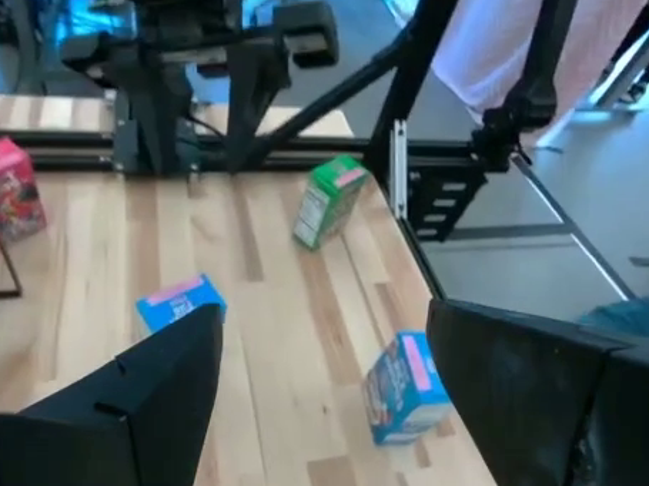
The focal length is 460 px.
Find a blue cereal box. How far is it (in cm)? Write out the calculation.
Pixel: (408, 402)
Edge pixels: (385, 349), (417, 436)
Span in pixels = sqrt((417 - 385)^2 + (436 - 349)^2) = 93 px
True span ≈ 9.5 cm
Distance from the camera = focal length * true span / span in pixels = 460 * 9.5 / 93 = 47.0 cm
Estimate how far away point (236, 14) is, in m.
0.294
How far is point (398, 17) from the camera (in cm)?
374.5
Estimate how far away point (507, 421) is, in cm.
7.5
